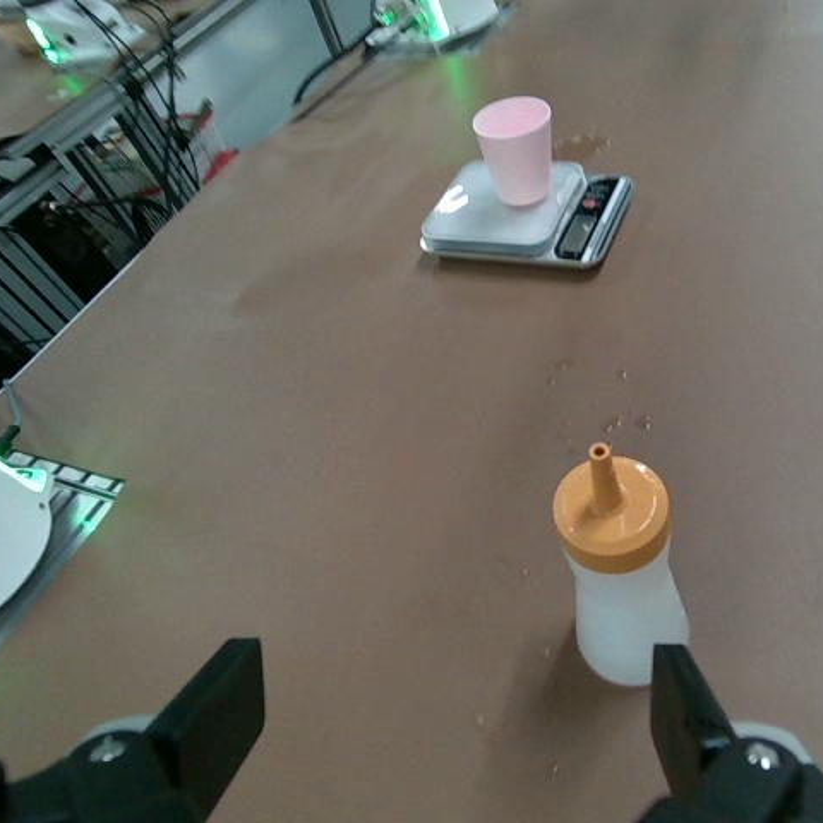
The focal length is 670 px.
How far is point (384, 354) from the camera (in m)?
0.644
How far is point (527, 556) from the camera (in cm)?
47.4
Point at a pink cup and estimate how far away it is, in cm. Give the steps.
Pixel: (511, 127)
Edge pixels: (512, 98), (512, 204)
Apparent span = 204 - 98 = 106 px
Physical span ≈ 10.0 cm
Distance = focal length * physical span / apparent span = 670 * 10.0 / 106 = 63.2 cm
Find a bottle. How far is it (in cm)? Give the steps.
Pixel: (611, 506)
Edge pixels: (573, 571), (668, 556)
Apparent span = sqrt((668 - 573)^2 + (571 - 556)^2) = 96 px
Physical span ≈ 4.5 cm
Distance = focal length * physical span / apparent span = 670 * 4.5 / 96 = 31.4 cm
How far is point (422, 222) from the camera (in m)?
0.773
